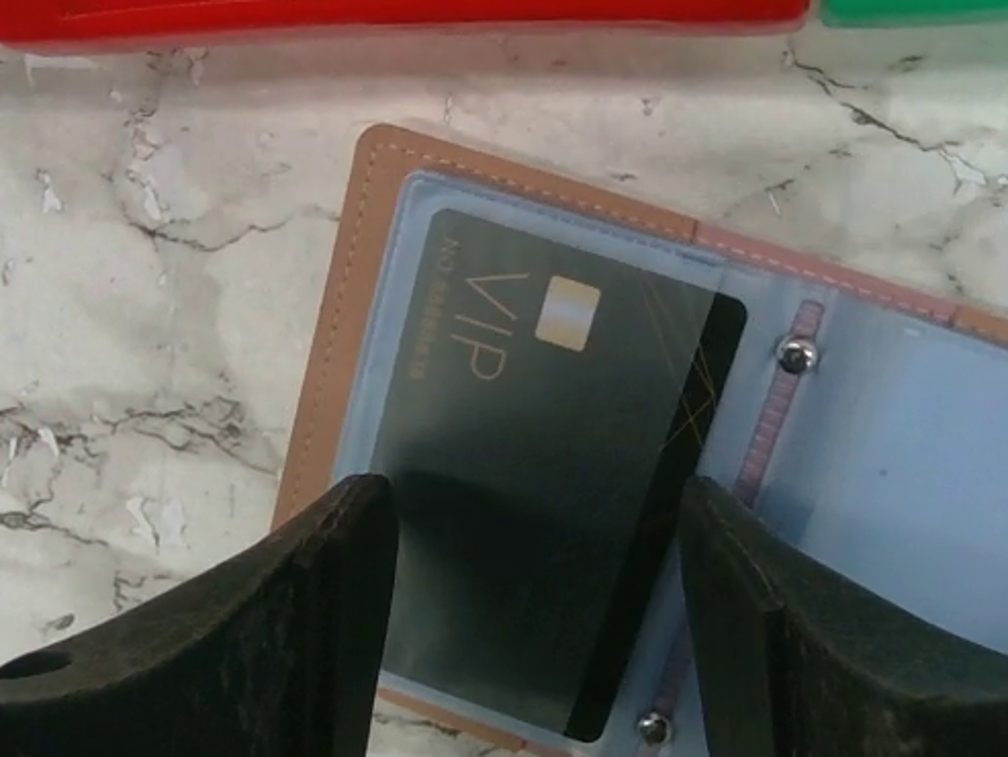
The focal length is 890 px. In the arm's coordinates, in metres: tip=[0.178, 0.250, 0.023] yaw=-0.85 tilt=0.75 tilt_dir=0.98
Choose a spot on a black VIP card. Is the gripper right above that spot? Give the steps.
Black VIP card: at (569, 348)
Spot straight below the gripper: (545, 486)
Error right in the image ≈ 0.005 m
Error up in the image ≈ 0.024 m
Image right, in the arm's axes = (cos(yaw), sin(yaw)) = (cos(-0.85), sin(-0.85)) = (0.660, -0.751)
Image up, in the arm's axes = (-sin(yaw), cos(yaw)) = (0.751, 0.660)
Move = error right × image right + error up × image up = 0.005 × (0.660, -0.751) + 0.024 × (0.751, 0.660) = (0.021, 0.012) m
Target = tip + move = (0.178, 0.250) + (0.021, 0.012) = (0.199, 0.262) m
Length of the move = √(0.021² + 0.012²) = 0.024 m
Lined up (within 0.02 m)? 0.024 ≥ 0.02, so no
